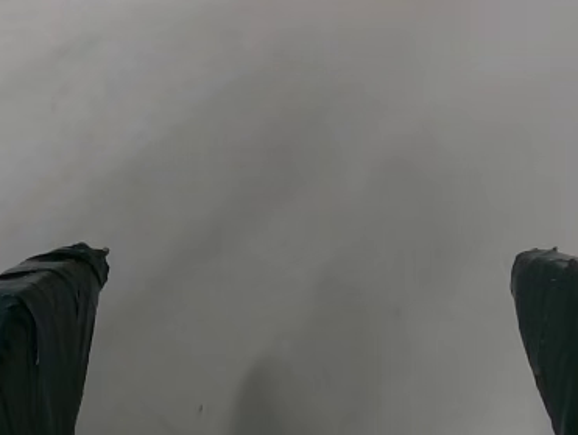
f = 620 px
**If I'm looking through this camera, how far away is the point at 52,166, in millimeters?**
About 181 mm.

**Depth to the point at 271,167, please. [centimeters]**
About 19 cm.

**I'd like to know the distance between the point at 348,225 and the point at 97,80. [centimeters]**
About 10 cm.

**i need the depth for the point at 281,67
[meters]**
About 0.22 m.

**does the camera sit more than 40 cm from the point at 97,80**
No.

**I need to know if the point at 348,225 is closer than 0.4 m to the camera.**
Yes.

